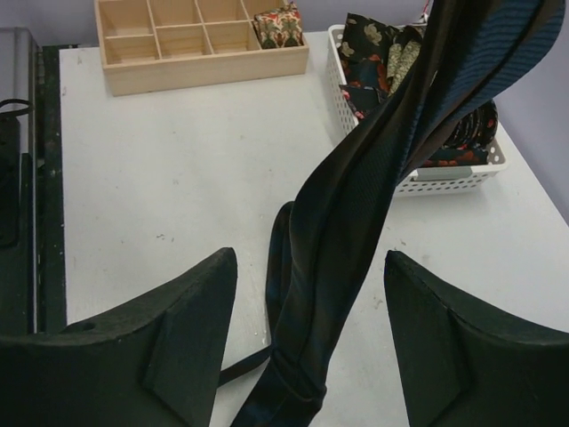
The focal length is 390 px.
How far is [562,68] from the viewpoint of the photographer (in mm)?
534

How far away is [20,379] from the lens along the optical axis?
49mm

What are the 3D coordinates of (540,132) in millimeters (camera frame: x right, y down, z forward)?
(419, -132, 594)

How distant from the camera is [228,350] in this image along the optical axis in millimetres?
440

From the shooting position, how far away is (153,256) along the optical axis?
48.8 cm

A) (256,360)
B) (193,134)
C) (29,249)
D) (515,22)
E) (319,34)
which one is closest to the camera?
(515,22)

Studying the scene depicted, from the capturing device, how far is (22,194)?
50.7 centimetres

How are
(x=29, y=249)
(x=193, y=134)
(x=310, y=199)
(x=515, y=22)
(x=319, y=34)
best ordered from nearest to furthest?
(x=515, y=22)
(x=310, y=199)
(x=29, y=249)
(x=193, y=134)
(x=319, y=34)

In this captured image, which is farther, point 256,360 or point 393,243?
point 393,243

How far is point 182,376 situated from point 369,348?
39.9 cm

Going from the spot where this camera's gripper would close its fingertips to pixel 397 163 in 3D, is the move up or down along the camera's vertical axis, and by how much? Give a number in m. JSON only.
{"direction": "up", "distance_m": 0.032}

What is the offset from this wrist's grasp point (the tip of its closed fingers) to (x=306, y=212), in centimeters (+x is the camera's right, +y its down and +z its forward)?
(-0.2, -1.8, -1.6)

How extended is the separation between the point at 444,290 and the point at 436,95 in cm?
5.0

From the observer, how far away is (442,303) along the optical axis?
0.089m

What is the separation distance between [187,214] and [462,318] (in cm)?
47.0

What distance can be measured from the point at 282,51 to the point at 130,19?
26.0 centimetres

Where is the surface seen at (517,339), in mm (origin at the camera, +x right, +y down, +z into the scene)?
(40, 22, 63)

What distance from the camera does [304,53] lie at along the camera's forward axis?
632mm

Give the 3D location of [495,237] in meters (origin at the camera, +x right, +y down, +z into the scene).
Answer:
(0.312, 0.036, 0.544)

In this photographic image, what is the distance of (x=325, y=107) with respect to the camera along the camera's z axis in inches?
25.11

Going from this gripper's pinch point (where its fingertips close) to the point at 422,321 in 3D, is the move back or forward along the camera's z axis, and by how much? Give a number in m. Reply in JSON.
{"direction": "back", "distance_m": 0.051}

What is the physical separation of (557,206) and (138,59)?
71.8cm

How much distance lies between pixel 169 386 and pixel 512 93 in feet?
2.394

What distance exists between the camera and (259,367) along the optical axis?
0.432 m

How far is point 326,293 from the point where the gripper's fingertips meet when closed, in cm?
1.6

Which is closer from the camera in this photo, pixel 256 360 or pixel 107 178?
pixel 256 360

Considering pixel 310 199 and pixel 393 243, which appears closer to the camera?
pixel 310 199
